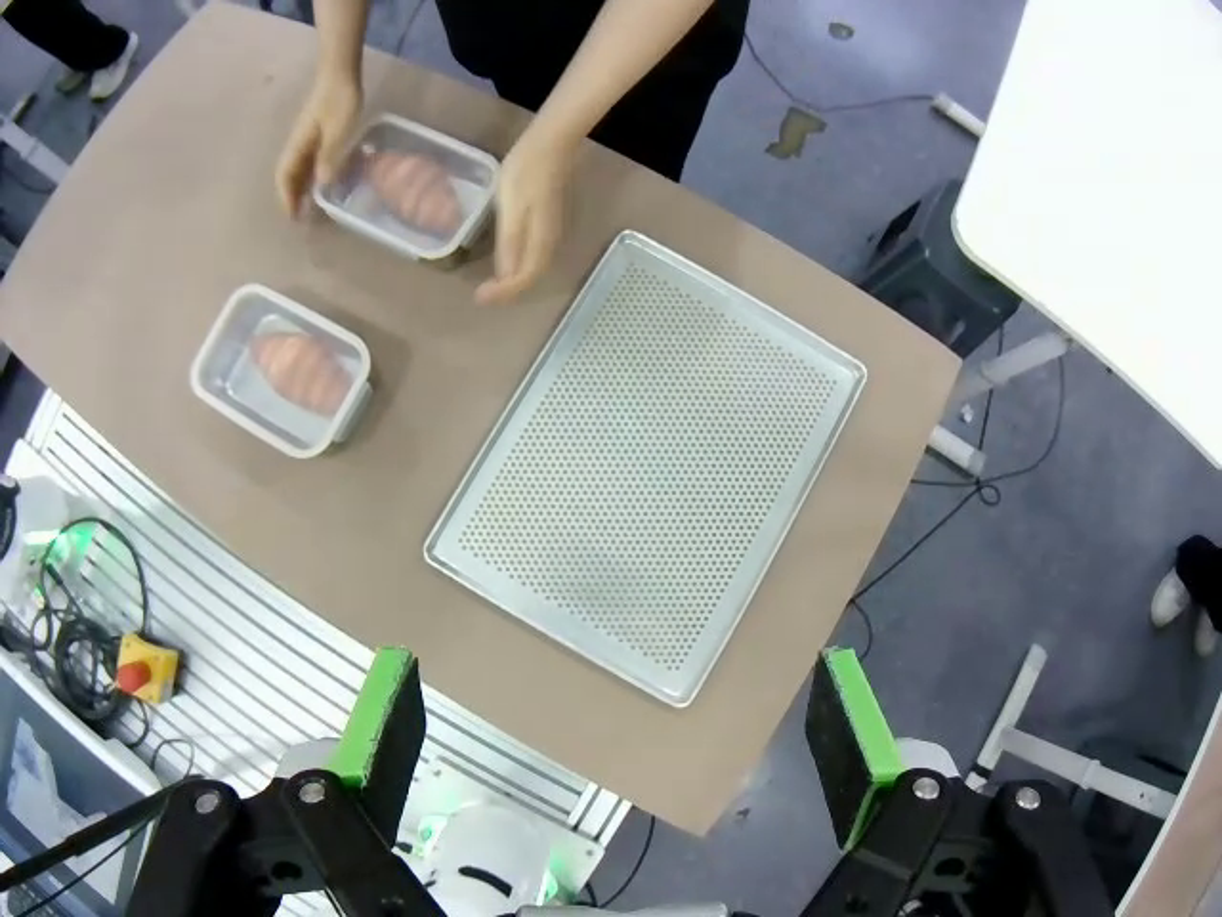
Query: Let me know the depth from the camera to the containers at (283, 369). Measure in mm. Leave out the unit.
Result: 651
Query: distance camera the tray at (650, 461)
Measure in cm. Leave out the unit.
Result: 69.2
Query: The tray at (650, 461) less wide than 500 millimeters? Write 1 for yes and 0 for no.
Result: 1
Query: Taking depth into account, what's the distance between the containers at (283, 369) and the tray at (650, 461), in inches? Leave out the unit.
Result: 15.4
